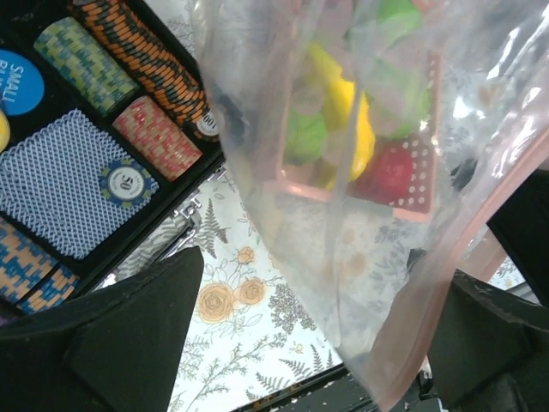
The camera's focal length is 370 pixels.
The z-distance from the camera to pixel (67, 126) is 0.308 metres.
In the depth comparison of pixel (193, 384) and pixel (435, 344), the closer one is pixel (435, 344).
Pixel (271, 259) appears at a camera distance of 0.413 metres.
The picture puts pixel (91, 360) at a depth of 0.078 metres.
The segment joining pixel (271, 259) and pixel (349, 396) has a length of 0.204 metres.
The camera sees pixel (220, 143) at a depth of 0.342 metres.
